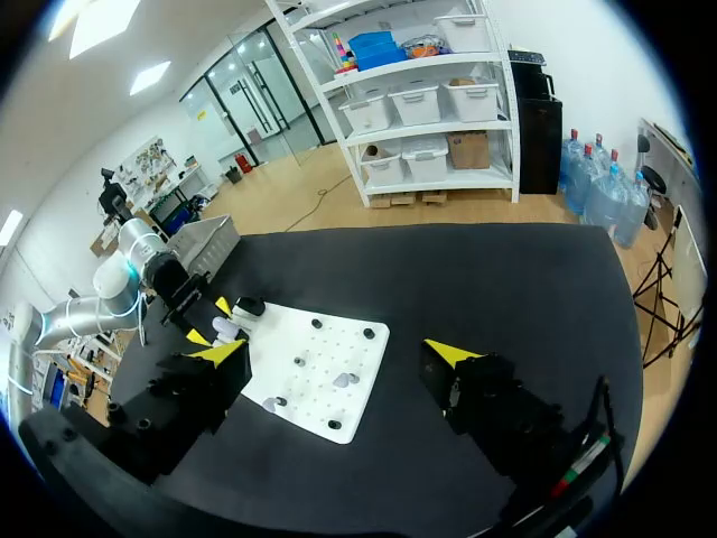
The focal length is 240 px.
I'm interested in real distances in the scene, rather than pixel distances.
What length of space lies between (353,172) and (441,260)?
147.5 centimetres

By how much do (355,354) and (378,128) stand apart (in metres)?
1.44

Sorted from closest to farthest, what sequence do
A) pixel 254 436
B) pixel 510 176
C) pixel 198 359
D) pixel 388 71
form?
pixel 198 359 → pixel 254 436 → pixel 388 71 → pixel 510 176

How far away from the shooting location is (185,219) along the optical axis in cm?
324.5

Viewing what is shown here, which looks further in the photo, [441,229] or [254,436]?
[441,229]

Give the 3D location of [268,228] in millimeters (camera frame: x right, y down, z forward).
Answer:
(-745, -330, 2234)

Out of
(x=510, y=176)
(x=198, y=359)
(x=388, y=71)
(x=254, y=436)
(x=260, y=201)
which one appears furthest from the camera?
(x=260, y=201)

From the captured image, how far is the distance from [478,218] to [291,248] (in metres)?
1.32

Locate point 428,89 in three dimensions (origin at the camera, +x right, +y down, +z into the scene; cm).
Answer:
(46.7, -95.8, 99.6)

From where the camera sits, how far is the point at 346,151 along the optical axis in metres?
1.52

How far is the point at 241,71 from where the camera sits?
2.70 meters

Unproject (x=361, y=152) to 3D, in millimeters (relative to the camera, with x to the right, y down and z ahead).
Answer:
(125, -801, 1616)

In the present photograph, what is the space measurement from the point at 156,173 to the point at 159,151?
0.45 m

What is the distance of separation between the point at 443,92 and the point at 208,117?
4374 mm

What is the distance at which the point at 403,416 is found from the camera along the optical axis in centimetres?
20.8

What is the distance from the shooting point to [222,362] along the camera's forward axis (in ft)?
0.25

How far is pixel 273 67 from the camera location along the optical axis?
2.49m

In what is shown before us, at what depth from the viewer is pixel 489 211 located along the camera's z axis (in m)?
1.34

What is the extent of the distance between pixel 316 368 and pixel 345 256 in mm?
200

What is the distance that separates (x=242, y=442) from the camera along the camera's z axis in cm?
23.7

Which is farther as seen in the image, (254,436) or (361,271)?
(361,271)

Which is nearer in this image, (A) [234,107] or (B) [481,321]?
(B) [481,321]

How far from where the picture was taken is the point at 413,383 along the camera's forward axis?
0.754ft
